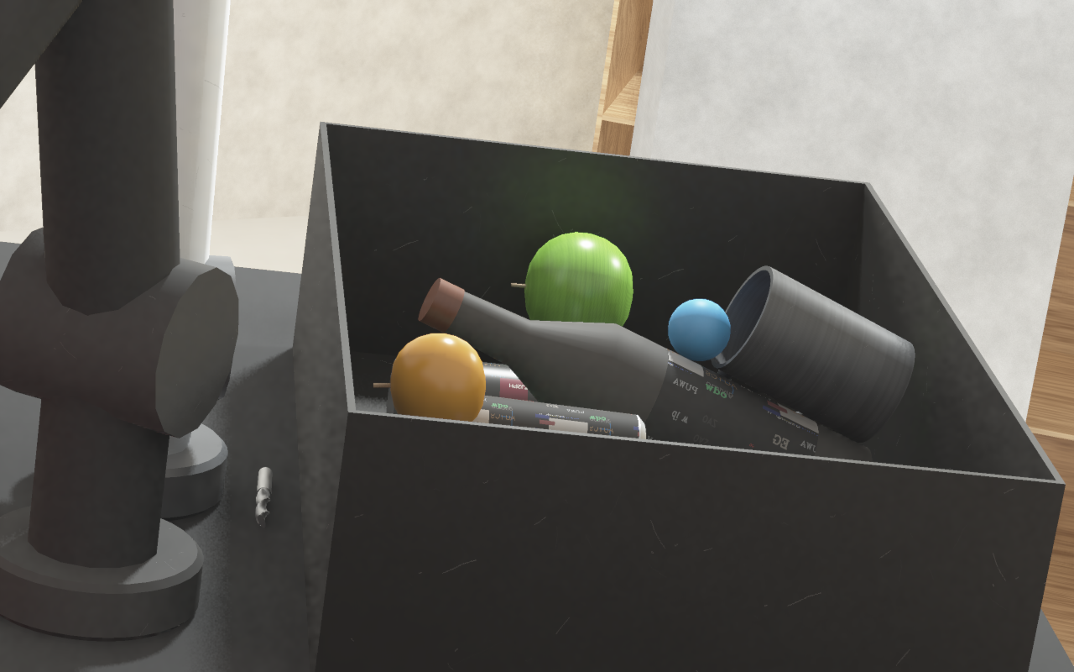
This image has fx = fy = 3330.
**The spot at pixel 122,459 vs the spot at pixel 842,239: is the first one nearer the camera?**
yes

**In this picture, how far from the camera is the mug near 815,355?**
2.10 meters

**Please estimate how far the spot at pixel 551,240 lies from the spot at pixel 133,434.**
0.54 meters

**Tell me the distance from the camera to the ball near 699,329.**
2.11 meters

